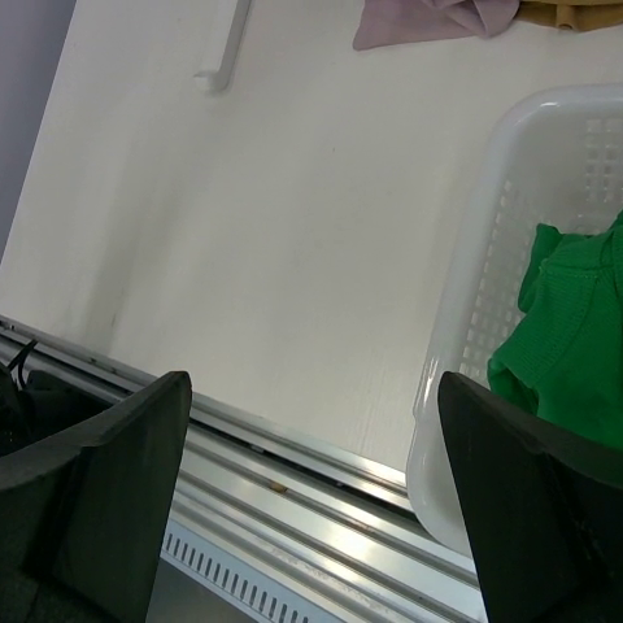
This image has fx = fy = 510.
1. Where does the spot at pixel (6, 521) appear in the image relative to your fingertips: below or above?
below
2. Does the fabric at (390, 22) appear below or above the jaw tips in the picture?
above
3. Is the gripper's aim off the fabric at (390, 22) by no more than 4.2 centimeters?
no
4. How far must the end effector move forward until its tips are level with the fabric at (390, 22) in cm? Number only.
43.1
